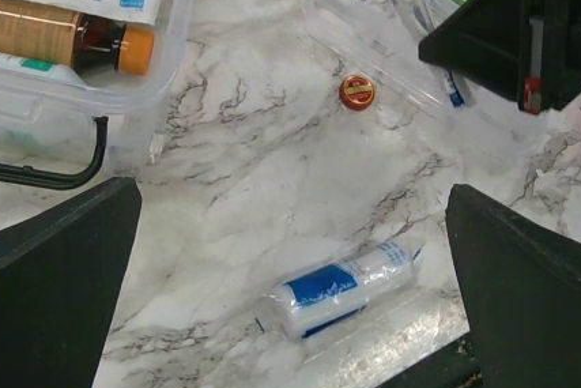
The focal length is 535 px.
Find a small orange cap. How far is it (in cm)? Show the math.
Position in the image: (355, 89)
Edge pixels: (339, 93), (375, 93)
Span in pixels = 375 − 339 = 36 px
Real span ≈ 2.7 cm
Depth = focal length × real span / span in pixels = 535 × 2.7 / 36 = 40.1 cm
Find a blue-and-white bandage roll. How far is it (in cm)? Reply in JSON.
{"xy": [342, 287], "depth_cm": 30.8}
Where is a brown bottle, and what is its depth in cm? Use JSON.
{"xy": [55, 31], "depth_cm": 29.9}
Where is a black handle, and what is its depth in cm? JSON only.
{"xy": [21, 174], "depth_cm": 24.2}
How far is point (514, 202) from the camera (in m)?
0.400
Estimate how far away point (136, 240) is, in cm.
31.5
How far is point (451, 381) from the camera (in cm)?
34.2
